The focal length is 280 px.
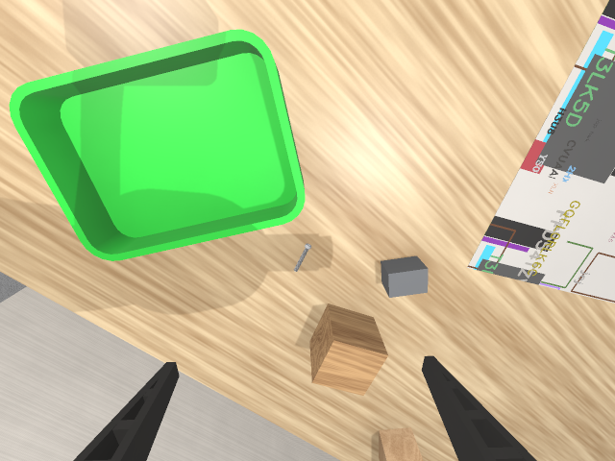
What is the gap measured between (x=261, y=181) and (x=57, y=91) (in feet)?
0.37

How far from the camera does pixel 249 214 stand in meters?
0.18

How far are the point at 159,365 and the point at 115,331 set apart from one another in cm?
48.0

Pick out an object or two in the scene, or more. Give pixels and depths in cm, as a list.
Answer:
- block (346, 351): 18.7 cm
- tray (165, 145): 17.1 cm
- bolt (303, 256): 20.1 cm

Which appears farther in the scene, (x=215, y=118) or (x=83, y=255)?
(x=83, y=255)

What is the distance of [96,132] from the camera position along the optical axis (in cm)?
16.7

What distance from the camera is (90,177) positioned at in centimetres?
17.6

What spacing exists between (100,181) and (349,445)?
31.8cm

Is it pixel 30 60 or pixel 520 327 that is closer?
pixel 30 60

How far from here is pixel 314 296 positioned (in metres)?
0.22

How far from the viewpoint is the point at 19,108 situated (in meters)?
0.14

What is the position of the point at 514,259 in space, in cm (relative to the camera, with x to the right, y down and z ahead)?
(15.5, 2.2, 21.1)

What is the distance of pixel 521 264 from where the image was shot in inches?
8.38

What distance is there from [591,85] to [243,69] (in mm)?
206

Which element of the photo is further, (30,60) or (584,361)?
(584,361)

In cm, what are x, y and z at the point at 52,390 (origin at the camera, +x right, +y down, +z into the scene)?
(-41.7, 26.1, 46.2)

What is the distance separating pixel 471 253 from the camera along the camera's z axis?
208 millimetres

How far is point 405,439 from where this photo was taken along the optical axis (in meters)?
0.27
